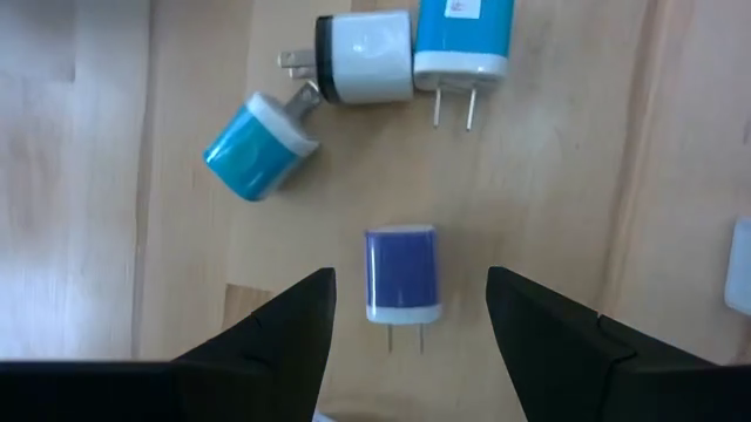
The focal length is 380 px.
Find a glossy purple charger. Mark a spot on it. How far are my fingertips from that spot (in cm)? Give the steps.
Where the fingertips would meet: pixel (414, 281), depth ≈ 11.0 cm
Glossy purple charger: pixel (400, 273), depth ≈ 13.6 cm
Ahead = object depth − fingertip depth = 13.6 − 11.0 = 2.6 cm
Right of the fingertips ≈ -0.2 cm
Down from the fingertips ≈ 0.2 cm
Total distance = √(ahead² + right² + down²) = √(2.6² + (-0.2)² + 0.2²) = 2.6 cm
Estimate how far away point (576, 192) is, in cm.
15.2
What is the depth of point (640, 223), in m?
0.150
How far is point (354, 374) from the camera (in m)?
0.174
